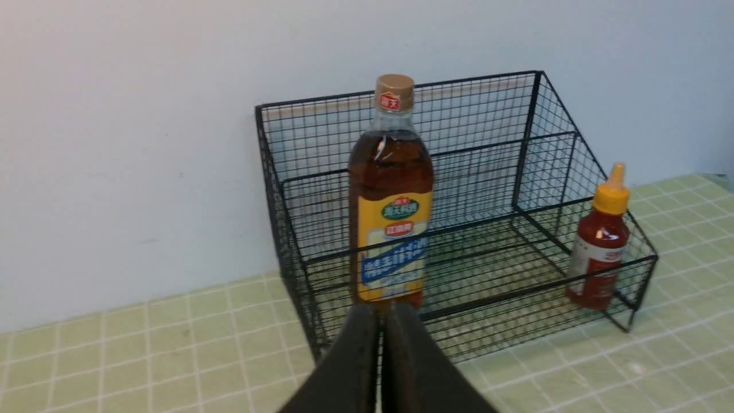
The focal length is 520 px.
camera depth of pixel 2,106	0.478m
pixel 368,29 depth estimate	0.560m
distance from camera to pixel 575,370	0.564m
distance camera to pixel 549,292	0.670m
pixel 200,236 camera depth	0.622m
